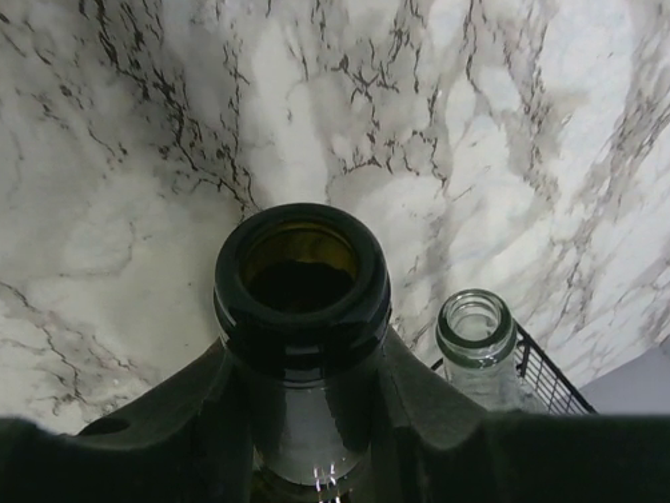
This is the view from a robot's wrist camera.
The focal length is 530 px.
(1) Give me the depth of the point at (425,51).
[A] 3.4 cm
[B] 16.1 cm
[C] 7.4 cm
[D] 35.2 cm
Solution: [B]
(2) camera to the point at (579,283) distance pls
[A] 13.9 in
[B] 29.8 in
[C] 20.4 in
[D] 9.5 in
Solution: [A]
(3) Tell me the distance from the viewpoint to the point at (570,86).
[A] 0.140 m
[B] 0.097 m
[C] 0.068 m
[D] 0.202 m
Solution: [D]
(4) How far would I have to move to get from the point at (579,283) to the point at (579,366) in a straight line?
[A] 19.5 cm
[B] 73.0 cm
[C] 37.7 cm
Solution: [A]
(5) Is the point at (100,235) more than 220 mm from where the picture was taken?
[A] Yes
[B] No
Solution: [B]
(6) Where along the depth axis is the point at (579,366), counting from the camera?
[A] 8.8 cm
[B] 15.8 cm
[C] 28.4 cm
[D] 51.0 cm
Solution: [D]
